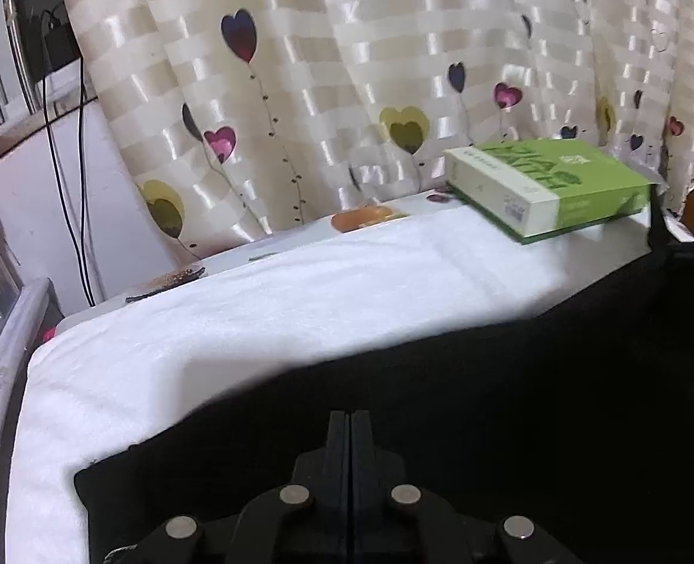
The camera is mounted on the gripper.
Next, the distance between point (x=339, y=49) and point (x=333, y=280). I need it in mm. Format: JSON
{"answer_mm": 290}

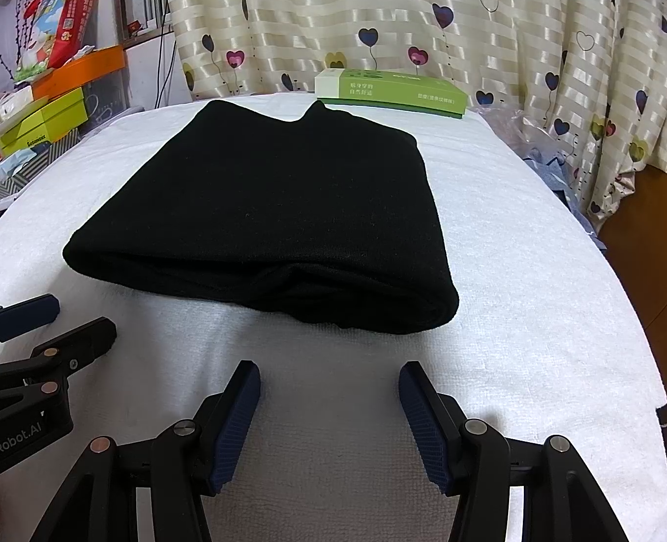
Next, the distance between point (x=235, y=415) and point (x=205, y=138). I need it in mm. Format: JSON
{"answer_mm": 202}

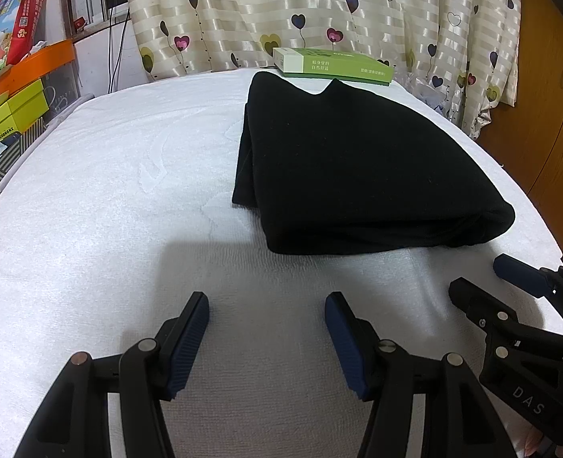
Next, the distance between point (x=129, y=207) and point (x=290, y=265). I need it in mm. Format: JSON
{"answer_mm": 128}

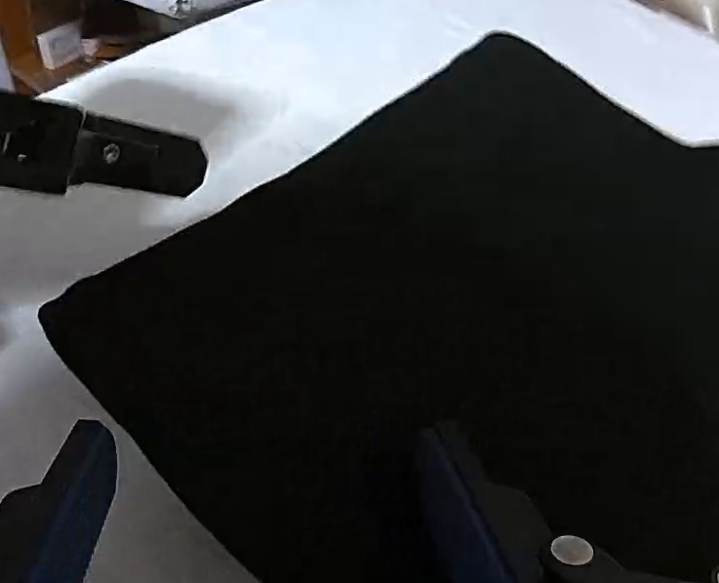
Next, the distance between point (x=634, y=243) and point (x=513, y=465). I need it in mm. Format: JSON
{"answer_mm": 103}

